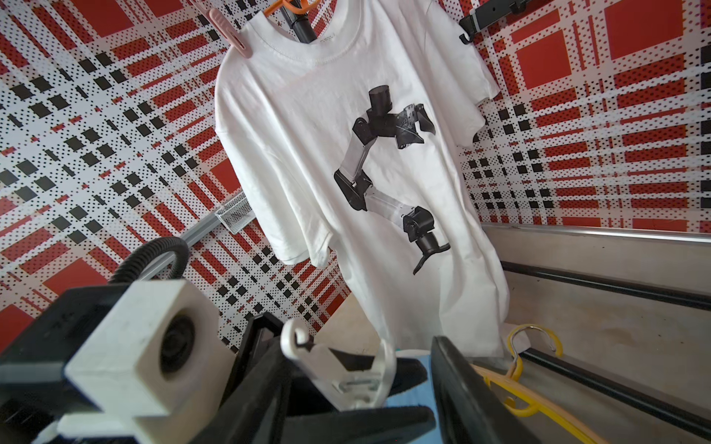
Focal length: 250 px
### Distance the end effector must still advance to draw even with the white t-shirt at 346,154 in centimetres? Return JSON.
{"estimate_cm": 34.3}

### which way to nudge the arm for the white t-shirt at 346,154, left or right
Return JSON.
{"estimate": "left"}

